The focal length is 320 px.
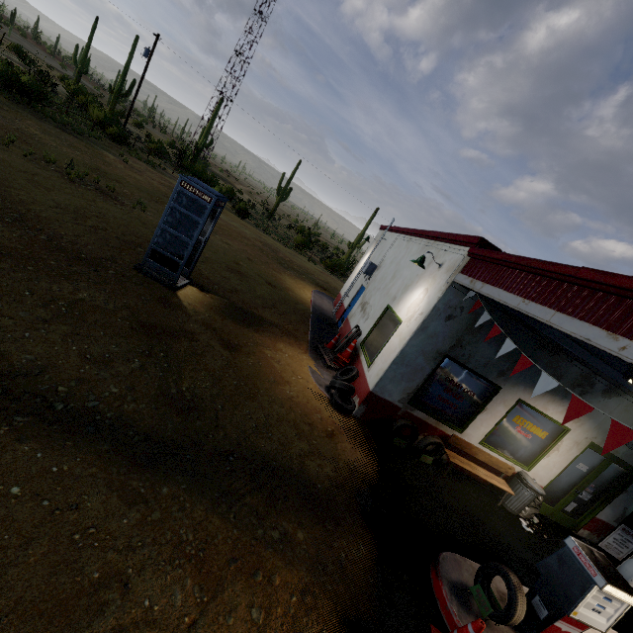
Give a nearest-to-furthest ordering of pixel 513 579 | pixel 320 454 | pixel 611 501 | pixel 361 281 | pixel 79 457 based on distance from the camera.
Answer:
pixel 79 457
pixel 513 579
pixel 320 454
pixel 611 501
pixel 361 281

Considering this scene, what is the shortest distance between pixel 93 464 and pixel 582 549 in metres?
6.46

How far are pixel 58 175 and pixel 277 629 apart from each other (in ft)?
47.2

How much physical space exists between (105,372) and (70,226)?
577 centimetres

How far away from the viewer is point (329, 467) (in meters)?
5.75

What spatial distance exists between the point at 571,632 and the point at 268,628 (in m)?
4.38

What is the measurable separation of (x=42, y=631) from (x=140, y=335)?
4.35 m

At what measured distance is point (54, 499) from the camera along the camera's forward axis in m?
3.08

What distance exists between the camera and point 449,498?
23.4ft

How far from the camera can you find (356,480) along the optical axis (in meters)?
5.88

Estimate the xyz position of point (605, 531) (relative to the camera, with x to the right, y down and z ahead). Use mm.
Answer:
(8369, 6223, 9156)

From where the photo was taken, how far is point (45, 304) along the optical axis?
17.3 ft

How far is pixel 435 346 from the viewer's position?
746 cm

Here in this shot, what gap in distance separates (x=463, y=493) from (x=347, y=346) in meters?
4.77

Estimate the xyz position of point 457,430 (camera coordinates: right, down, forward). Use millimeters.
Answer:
(3618, 2933, 8125)

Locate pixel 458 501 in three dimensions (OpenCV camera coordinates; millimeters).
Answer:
(3214, 4200, 7168)

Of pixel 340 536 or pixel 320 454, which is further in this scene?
pixel 320 454

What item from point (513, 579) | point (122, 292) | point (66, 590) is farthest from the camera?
point (122, 292)

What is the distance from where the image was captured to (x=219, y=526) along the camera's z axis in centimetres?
372

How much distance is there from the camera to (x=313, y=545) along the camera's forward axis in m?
4.22

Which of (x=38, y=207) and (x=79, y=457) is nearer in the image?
(x=79, y=457)

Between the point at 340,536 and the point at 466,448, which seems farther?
the point at 466,448

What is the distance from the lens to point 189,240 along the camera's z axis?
802 centimetres
